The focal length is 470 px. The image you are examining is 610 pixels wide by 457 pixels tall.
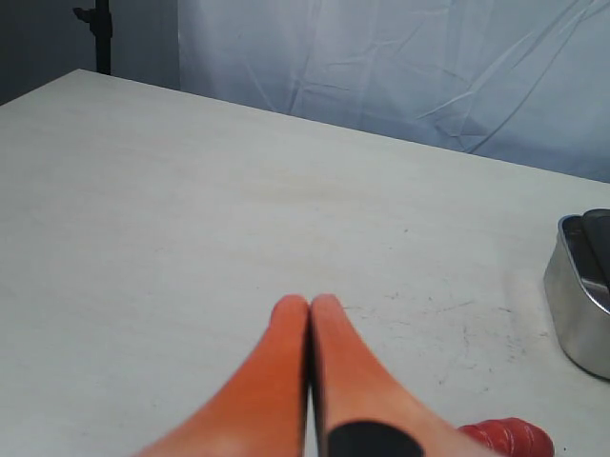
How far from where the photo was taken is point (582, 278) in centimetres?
34.8

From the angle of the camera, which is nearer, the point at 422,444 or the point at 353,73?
the point at 422,444

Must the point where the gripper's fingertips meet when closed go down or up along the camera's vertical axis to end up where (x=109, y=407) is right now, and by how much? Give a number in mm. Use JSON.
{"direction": "down", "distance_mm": 85}

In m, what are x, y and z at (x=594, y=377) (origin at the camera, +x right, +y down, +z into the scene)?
(0.219, 0.128, 0.357)

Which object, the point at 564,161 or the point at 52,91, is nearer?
the point at 52,91

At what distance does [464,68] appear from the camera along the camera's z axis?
27.07 inches

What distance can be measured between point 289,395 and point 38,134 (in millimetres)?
553

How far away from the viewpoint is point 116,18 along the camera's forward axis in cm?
73.9

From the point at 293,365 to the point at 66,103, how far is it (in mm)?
628

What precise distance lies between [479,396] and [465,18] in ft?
1.708

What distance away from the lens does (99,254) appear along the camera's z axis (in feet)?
1.257

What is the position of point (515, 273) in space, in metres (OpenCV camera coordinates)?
(0.201, 0.063, 0.449)

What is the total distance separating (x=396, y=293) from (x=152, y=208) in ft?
0.780

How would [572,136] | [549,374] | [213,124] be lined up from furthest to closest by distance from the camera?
[572,136] > [213,124] > [549,374]

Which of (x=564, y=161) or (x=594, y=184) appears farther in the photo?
(x=564, y=161)

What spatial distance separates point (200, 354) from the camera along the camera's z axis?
318mm

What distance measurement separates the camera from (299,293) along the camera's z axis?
1.250 feet

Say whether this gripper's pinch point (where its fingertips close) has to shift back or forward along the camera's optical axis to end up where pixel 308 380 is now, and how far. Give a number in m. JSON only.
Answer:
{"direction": "back", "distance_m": 0.018}

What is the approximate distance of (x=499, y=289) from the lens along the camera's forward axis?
1.394 ft

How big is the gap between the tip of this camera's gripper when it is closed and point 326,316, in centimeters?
1.9

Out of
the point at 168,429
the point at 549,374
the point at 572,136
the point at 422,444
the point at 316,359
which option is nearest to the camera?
the point at 422,444

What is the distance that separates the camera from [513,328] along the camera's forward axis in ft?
1.263

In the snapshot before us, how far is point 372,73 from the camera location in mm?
712

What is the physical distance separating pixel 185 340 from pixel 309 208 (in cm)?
20.6

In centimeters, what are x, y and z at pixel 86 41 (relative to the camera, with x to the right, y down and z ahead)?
(-36.2, -27.7, 79.0)

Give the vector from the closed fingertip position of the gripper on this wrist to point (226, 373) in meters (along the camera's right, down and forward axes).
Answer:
(-0.052, 0.077, 0.189)

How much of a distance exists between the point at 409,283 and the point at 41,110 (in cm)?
48.3
